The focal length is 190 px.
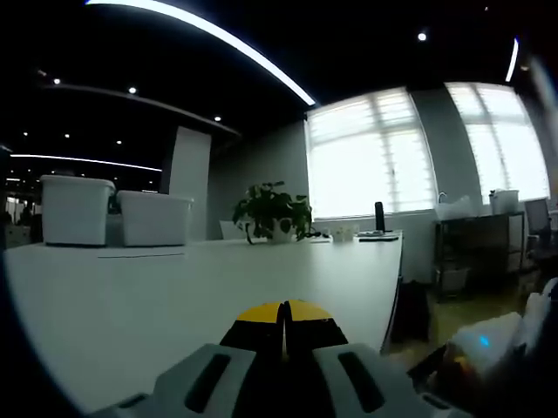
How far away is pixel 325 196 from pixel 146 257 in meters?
2.327

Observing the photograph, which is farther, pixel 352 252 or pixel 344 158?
pixel 344 158

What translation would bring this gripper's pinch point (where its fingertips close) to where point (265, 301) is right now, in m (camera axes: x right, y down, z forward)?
(-0.018, 0.045, 0.056)

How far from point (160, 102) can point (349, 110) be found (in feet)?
9.655

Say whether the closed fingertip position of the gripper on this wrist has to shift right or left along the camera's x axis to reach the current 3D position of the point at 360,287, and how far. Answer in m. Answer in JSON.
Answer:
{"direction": "right", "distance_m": 0.094}

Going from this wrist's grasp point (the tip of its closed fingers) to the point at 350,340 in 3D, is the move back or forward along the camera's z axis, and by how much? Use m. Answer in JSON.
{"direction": "back", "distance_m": 0.031}

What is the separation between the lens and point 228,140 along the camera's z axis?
382.9 centimetres

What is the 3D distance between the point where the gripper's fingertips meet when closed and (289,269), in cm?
21.8

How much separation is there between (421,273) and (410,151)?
150.0 cm

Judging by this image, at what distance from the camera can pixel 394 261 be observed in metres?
0.301

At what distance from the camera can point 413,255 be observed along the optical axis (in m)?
1.701

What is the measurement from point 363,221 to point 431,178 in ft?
3.479

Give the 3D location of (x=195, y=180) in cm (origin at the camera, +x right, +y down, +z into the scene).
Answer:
(-151.4, -54.6, 285.5)

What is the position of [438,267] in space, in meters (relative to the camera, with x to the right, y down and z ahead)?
(1.731, 0.618, 1.455)

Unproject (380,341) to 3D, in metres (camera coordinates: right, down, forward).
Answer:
(0.061, 0.082, 0.084)

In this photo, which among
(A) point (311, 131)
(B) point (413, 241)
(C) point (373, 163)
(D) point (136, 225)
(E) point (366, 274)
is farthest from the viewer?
(A) point (311, 131)

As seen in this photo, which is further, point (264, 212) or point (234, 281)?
point (264, 212)

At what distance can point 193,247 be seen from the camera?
74.3 cm

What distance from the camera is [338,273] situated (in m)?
0.280

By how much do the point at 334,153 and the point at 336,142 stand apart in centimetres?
18.4

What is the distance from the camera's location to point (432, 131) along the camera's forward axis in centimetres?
165.0

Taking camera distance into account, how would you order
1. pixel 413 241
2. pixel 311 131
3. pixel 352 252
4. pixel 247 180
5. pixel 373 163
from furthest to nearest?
pixel 247 180
pixel 311 131
pixel 373 163
pixel 413 241
pixel 352 252

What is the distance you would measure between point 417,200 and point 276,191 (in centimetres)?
207.2

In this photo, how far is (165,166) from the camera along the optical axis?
105.87 inches

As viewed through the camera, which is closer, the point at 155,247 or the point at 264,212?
the point at 155,247

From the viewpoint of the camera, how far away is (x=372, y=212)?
2118 millimetres

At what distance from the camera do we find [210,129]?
10.300ft
